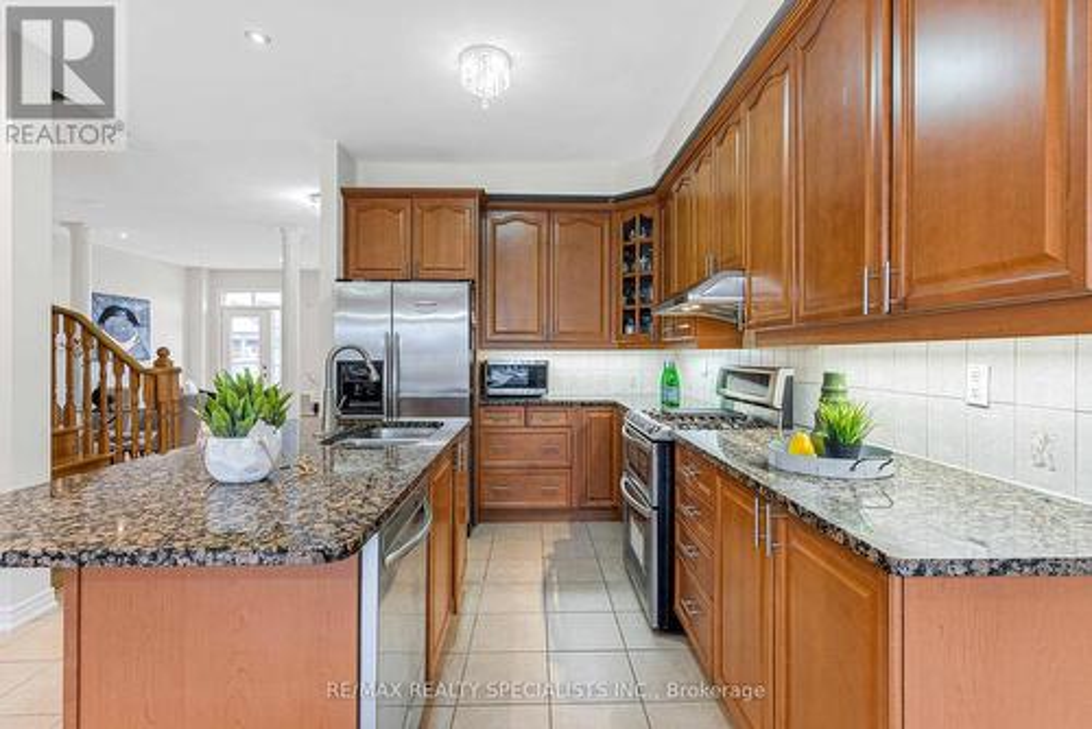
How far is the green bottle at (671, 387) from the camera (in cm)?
380.9
